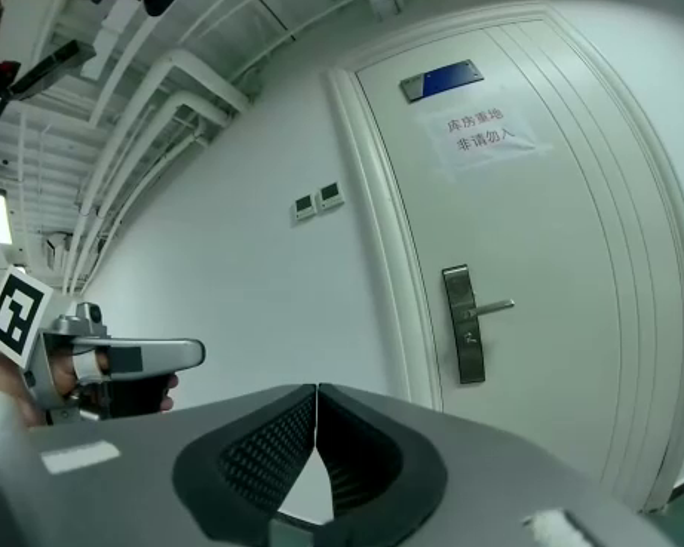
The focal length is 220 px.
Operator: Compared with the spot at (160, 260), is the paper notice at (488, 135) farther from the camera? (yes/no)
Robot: no
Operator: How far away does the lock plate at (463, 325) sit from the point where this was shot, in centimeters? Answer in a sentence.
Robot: In this image, the depth of the lock plate at (463, 325) is roughly 58.8 cm.
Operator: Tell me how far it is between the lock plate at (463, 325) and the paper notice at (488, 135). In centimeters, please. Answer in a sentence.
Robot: The distance of the lock plate at (463, 325) from the paper notice at (488, 135) is about 57.0 cm.
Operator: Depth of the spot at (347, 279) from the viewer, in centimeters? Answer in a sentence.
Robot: The z-distance from the camera to the spot at (347, 279) is 73.2 cm.
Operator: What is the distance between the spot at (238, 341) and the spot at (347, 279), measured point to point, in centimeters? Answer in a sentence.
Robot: distance from the spot at (238, 341) to the spot at (347, 279) is roughly 59.8 cm
